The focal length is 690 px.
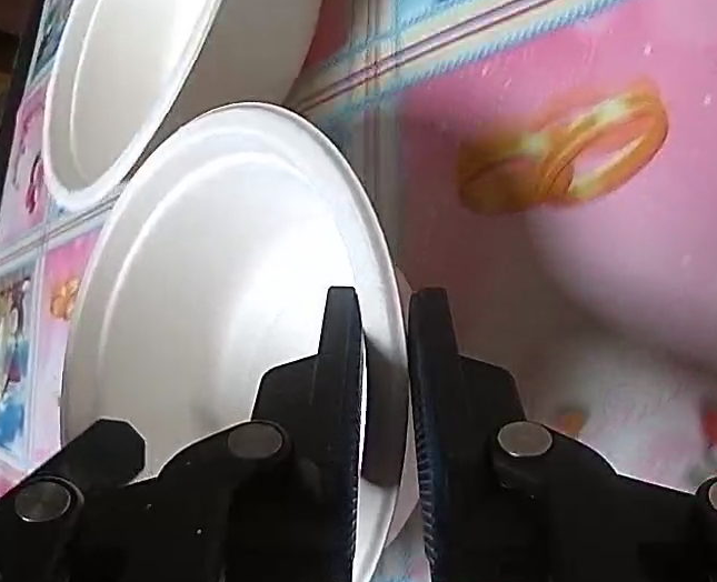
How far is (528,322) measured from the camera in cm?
14.2

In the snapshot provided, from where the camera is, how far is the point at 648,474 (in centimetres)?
11.8

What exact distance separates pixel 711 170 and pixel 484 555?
0.276 feet

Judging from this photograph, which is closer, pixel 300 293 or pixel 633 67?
pixel 633 67

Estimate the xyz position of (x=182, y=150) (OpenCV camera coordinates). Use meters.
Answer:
(-0.044, -0.034, 0.166)

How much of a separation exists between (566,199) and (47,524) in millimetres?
115

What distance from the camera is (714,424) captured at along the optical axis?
0.110 meters

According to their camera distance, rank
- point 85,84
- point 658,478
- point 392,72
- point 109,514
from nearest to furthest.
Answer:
point 109,514, point 658,478, point 392,72, point 85,84

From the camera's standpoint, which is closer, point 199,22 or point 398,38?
point 199,22

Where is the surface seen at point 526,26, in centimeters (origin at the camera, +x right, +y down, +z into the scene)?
(4.0, -6.2, 15.1)

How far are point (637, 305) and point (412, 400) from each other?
0.170 feet

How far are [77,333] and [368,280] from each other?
0.383 ft

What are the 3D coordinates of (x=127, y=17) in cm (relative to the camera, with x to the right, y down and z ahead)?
(-9.8, -11.0, 25.7)

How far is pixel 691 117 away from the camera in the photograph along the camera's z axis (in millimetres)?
119

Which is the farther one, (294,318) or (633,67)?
(294,318)

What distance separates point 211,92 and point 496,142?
78 mm

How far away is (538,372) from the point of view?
13.9 centimetres

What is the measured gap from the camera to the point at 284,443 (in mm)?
83

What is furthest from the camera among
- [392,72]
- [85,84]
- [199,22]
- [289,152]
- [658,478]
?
[85,84]

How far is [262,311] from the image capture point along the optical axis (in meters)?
0.185

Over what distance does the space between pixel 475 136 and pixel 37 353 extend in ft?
1.032

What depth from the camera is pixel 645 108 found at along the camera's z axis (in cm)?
12.7

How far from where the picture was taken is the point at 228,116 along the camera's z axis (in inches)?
6.01
